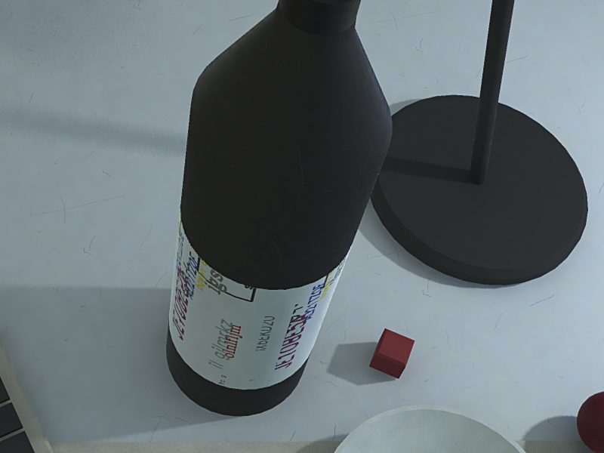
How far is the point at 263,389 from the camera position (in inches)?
22.05

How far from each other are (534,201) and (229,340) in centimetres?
28.6

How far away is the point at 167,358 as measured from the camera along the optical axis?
0.59 meters

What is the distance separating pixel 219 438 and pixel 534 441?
0.645 ft

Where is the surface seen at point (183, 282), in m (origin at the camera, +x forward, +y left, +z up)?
(0.500, 0.061, -0.029)

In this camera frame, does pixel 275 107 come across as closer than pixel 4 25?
Yes

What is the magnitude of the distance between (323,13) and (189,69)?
0.40m

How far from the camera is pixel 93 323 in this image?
23.83 inches

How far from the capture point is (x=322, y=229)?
42.3 cm

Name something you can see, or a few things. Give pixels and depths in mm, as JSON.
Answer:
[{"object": "cube", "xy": [392, 353], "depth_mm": 604}]

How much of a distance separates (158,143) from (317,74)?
33.7cm

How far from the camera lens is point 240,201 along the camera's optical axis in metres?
0.41

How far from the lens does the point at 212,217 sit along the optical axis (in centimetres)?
43.0

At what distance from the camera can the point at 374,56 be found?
2.533 feet

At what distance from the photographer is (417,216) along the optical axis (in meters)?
0.67

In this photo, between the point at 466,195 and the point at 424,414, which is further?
the point at 466,195

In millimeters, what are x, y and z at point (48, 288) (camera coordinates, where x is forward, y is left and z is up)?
(614, 160, -39)
